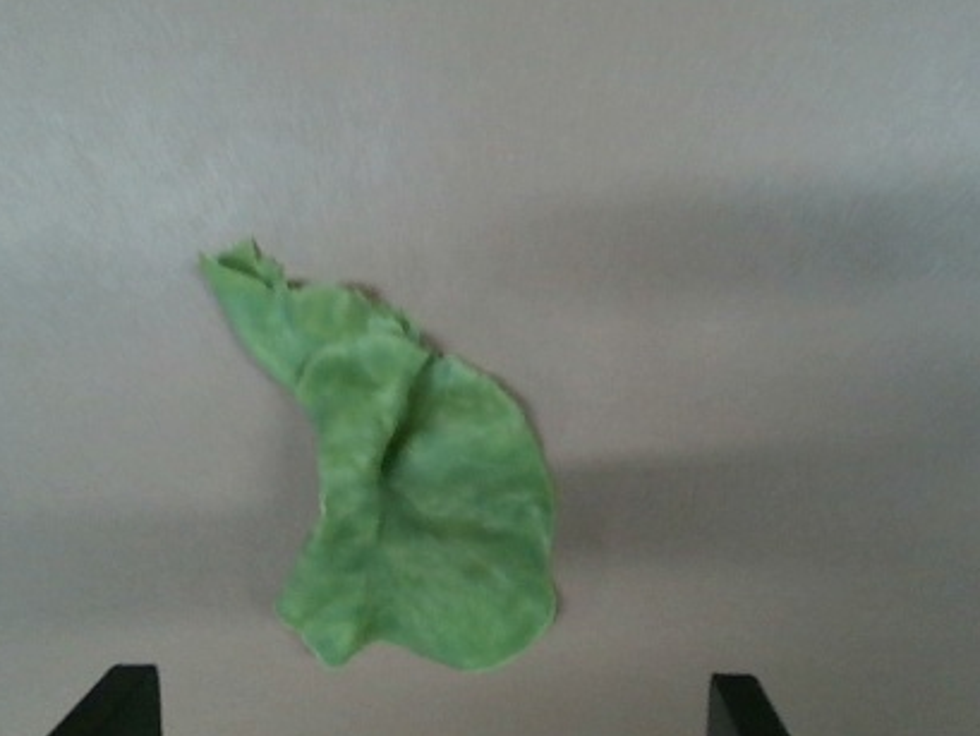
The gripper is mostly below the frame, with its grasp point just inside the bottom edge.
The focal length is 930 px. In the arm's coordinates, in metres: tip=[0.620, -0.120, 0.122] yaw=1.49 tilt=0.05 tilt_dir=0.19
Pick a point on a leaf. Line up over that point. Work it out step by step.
Leaf: pixel (415, 492)
Going straight down, the gripper lands at: (454, 527)
Gap right in the picture ≈ -0.011 m
Gap up in the picture ≈ 0.010 m
Picture right, in the arm's axes = (cos(yaw), sin(yaw)) = (cos(1.49), sin(1.49)) = (0.081, 0.997)
Picture up, in the arm's axes = (-sin(yaw), cos(yaw)) = (-0.997, 0.081)
Move = gap right * picture right + gap up * picture up = -0.011 * (0.081, 0.997) + 0.010 * (-0.997, 0.081) = (-0.011, -0.010) m
Target = tip + move = (0.620, -0.120) + (-0.011, -0.010) = (0.609, -0.130) m
Distance to move = sqrt((-0.011)^2 + (-0.010)^2) = 0.015 m
Already lined up (within 0.02 m)? 0.015 < 0.02, so yes
